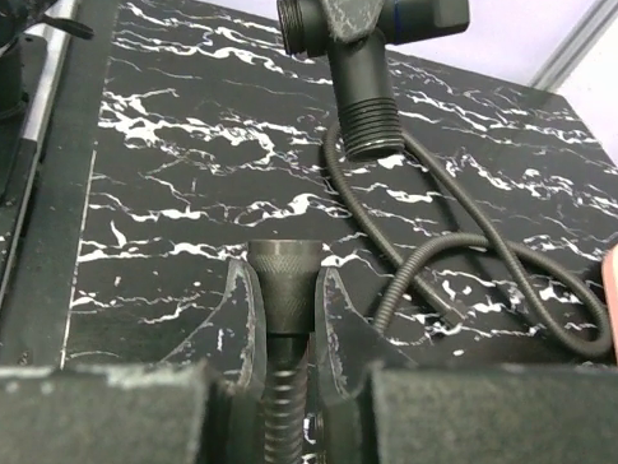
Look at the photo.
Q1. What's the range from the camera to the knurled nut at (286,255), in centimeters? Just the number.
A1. 14.6

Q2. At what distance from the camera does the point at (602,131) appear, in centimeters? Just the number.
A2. 76.0

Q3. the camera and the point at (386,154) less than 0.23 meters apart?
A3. Yes.

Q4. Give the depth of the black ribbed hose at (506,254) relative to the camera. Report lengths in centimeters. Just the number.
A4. 47.3

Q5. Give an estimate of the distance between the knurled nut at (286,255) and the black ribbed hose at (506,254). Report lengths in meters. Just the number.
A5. 0.379

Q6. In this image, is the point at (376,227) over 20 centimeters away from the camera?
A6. Yes.

